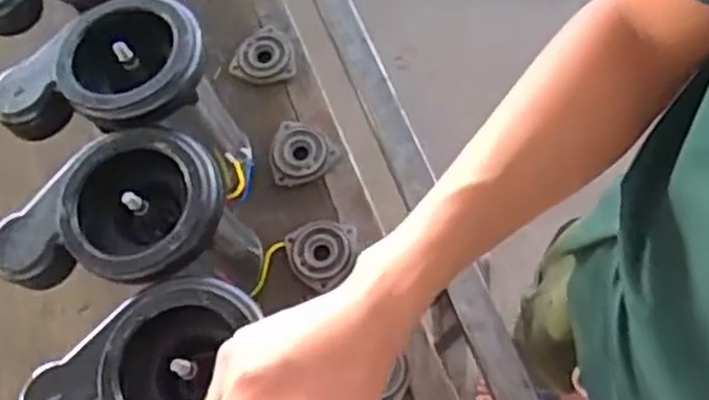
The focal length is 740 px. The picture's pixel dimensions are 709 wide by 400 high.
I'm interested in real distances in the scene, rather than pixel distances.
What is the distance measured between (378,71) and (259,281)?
10.20 inches

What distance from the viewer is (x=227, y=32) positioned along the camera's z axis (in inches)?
34.50

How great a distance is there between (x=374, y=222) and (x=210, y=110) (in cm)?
19.3

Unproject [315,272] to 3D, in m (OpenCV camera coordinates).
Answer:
(-0.037, 0.069, 0.715)

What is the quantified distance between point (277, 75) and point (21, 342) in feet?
1.203

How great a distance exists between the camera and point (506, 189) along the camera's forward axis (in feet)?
1.427

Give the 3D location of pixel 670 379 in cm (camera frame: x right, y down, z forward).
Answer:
(20.1, 11.5, 46.0)

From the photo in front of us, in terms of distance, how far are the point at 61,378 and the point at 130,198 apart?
0.132 metres

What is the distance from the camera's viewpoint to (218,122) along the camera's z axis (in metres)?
0.715

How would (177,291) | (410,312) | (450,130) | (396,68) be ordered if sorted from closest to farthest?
(410,312), (177,291), (396,68), (450,130)

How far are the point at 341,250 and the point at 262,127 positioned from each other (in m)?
0.170

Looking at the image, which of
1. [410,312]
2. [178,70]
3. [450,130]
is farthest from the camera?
[450,130]

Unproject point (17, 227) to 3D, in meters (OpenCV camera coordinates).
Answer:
(-0.250, 0.020, 0.580)

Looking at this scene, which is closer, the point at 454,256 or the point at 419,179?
the point at 454,256

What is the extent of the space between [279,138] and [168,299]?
0.284 metres

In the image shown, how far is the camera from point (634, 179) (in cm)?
48.8

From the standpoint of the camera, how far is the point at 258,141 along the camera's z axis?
79.1 centimetres

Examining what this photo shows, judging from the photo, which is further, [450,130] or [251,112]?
[450,130]

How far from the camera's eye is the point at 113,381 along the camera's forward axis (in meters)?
0.522

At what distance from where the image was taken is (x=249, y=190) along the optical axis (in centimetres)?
73.6

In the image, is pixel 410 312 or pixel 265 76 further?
pixel 265 76

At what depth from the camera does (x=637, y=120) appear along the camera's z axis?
0.453m

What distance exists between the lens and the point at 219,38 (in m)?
0.872
